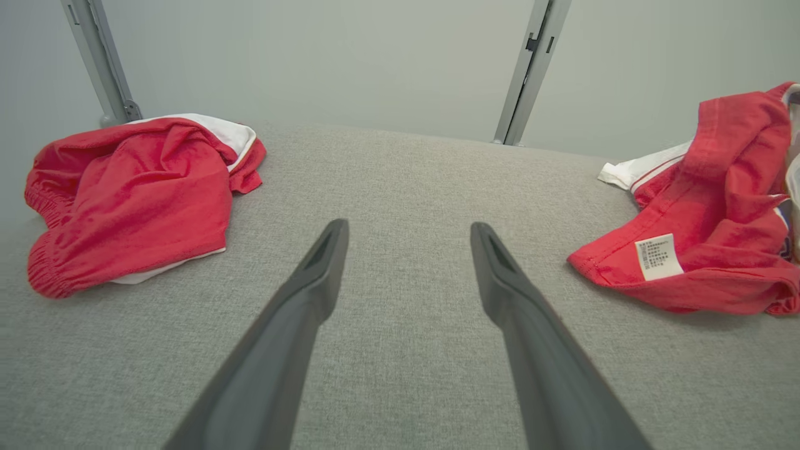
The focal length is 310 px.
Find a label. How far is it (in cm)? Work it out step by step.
Position in the image: (659, 264)
Opposite edges: (654, 237), (664, 278)
Size in pixels = sqrt((664 - 654)^2 + (278 - 237)^2) = 42 px
Real size ≈ 3.1 cm
Distance from the camera = focal length * real size / size in pixels = 310 * 3.1 / 42 = 22.9 cm
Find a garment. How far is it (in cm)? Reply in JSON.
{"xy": [134, 182], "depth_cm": 21.6}
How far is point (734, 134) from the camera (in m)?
0.280
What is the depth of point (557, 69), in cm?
72.1
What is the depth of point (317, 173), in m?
0.325
